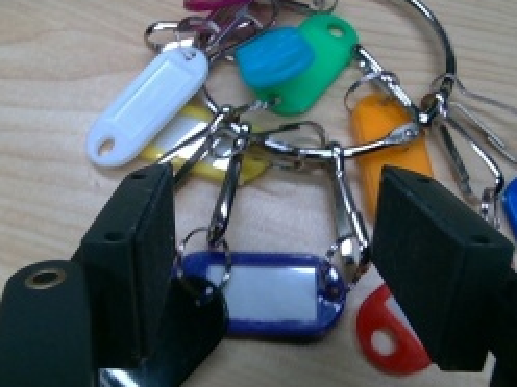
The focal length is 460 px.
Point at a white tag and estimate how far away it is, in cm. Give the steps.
Pixel: (167, 84)
Edge pixels: (92, 160), (199, 53)
Apparent size = sqrt((199 - 92)^2 + (160 - 53)^2) = 151 px
Actual size: about 4.8 cm
Distance from the camera = focal length * actual size / apparent size = 460 * 4.8 / 151 = 14.6 cm
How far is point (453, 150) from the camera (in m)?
0.139
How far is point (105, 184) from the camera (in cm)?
13.9
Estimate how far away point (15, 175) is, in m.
0.140
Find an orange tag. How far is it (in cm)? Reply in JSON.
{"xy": [378, 115], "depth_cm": 14.3}
